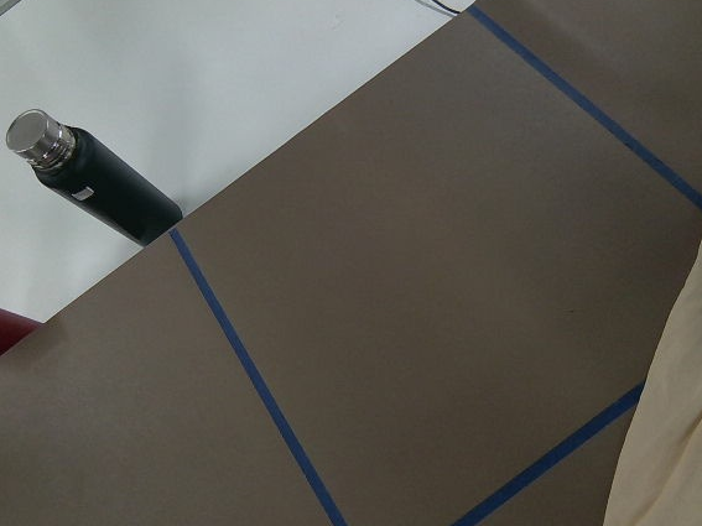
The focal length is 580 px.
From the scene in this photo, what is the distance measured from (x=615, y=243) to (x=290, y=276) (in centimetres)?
29.7

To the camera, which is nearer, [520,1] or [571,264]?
[571,264]

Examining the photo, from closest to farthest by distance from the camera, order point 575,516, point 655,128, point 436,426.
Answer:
1. point 575,516
2. point 436,426
3. point 655,128

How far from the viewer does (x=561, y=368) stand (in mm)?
469

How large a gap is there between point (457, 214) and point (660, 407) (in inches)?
9.11

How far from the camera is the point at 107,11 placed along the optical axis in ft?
3.095

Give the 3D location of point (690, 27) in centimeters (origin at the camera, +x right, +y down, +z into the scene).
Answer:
(32.3, -22.4, 54.3)

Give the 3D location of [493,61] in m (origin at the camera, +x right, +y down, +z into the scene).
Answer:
(0.146, -0.207, 0.588)

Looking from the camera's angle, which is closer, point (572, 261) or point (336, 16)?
point (572, 261)

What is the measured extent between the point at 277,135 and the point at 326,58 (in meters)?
0.128

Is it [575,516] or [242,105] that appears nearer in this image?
[575,516]

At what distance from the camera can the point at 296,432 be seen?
0.509 meters

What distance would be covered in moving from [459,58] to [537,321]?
290mm

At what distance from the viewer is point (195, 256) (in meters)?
0.604

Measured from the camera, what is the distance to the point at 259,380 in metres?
0.536

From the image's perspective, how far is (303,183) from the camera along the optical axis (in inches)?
23.60

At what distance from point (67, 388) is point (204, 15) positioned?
585 mm

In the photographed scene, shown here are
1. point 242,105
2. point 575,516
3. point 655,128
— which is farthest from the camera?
point 242,105

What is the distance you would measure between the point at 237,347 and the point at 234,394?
45mm

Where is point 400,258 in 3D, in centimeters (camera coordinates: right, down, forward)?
(4.7, -0.5, 54.1)

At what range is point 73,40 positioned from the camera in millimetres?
941

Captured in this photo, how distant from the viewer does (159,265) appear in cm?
61.2

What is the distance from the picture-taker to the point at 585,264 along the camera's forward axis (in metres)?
0.493
